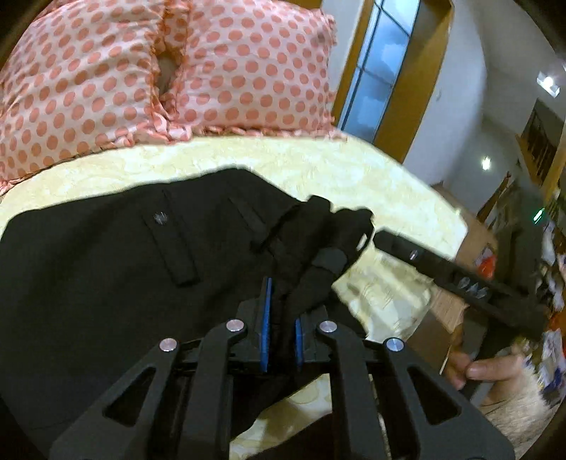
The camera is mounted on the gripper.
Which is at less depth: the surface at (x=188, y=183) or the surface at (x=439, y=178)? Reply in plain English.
Going with the surface at (x=188, y=183).
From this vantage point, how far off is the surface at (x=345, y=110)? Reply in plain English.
1.263 metres from the camera.
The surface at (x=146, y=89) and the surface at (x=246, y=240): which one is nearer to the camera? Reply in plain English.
The closer one is the surface at (x=246, y=240).
